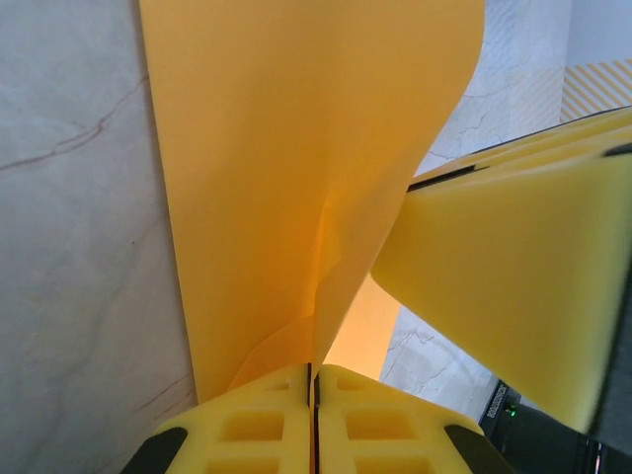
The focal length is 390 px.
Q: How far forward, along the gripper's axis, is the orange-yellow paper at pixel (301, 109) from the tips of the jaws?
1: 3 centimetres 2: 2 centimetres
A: 1: 3 centimetres
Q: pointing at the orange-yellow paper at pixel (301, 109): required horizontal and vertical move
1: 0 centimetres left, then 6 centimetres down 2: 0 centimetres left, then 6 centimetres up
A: 2: 0 centimetres left, then 6 centimetres up
